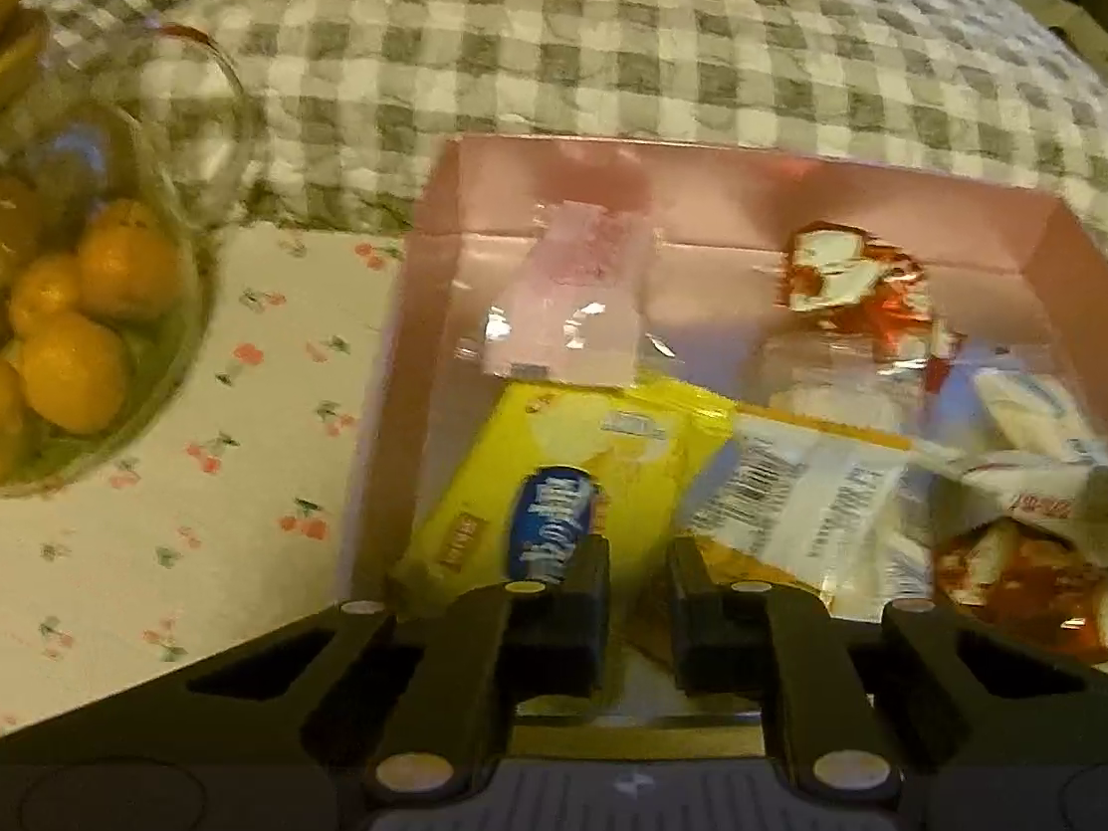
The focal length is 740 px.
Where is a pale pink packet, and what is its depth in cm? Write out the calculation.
Location: (578, 295)
Edges: (506, 286), (643, 302)
Size in the image = √((643 - 506)² + (302 - 286)²) = 138 px
Real size ≈ 3.9 cm
Distance = focal length × real size / size in the image = 740 × 3.9 / 138 = 20.9 cm
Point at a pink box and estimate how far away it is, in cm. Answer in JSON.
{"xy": [738, 175], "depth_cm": 25.8}
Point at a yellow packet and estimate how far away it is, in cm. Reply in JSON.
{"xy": [578, 474], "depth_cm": 18.0}
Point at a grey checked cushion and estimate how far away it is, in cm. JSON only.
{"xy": [638, 46], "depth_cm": 26.4}
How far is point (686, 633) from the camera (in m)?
0.101
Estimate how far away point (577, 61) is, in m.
0.260
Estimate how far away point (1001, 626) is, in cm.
16.1
